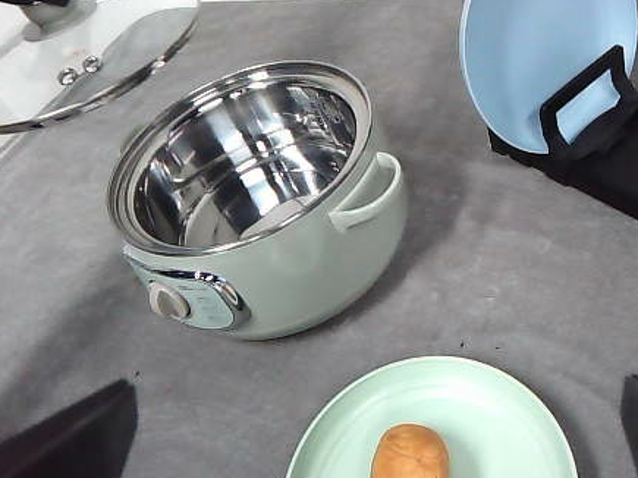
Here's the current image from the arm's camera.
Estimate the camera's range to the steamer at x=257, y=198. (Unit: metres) 0.663 m
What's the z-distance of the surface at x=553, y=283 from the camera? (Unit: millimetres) 535 mm
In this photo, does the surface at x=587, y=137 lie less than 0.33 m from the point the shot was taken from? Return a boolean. false
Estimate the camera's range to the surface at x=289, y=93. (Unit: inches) 24.5 in
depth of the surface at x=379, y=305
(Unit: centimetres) 58.1 cm
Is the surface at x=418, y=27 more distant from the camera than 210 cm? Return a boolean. false
